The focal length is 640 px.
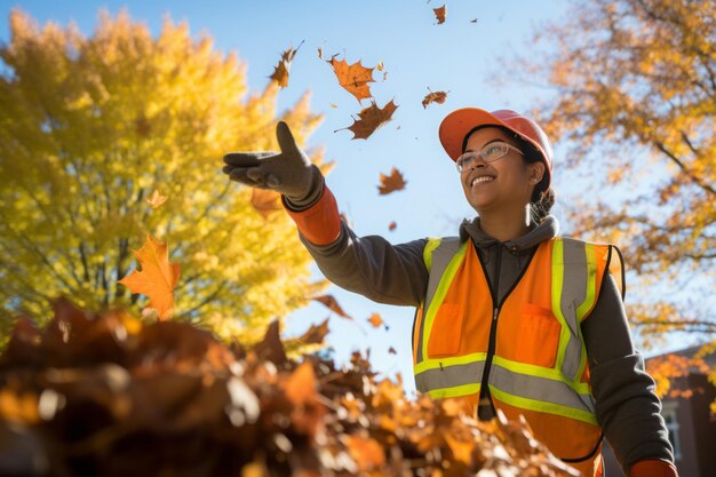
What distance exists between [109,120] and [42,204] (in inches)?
59.9

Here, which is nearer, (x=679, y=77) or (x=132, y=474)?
(x=132, y=474)

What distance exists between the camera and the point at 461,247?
8.24 feet

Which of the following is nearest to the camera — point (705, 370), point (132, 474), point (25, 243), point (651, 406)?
point (132, 474)

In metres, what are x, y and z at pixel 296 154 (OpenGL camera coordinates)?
(-0.18, 0.25, -1.91)

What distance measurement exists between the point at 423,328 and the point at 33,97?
9014 millimetres

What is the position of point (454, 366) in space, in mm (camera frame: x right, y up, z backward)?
(331, -438, -2189)

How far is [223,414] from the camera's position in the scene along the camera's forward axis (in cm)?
60

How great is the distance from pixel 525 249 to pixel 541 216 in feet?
1.41

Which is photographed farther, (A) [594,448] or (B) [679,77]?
(B) [679,77]

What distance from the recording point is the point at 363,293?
2.40 meters

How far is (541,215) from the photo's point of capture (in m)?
2.78

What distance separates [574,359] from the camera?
2.13 metres

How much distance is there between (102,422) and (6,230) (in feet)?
30.8

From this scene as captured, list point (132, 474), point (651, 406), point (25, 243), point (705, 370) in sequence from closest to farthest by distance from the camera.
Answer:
1. point (132, 474)
2. point (651, 406)
3. point (25, 243)
4. point (705, 370)

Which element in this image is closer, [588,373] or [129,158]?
[588,373]

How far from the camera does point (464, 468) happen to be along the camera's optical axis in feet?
2.82

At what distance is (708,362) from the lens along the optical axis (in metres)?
16.8

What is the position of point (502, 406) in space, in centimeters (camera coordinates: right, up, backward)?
(47, -55, -207)

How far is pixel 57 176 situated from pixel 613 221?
26.2 ft

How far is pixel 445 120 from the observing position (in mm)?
2752

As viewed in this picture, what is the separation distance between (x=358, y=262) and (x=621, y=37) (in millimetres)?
9164

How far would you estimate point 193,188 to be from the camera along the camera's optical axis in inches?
378
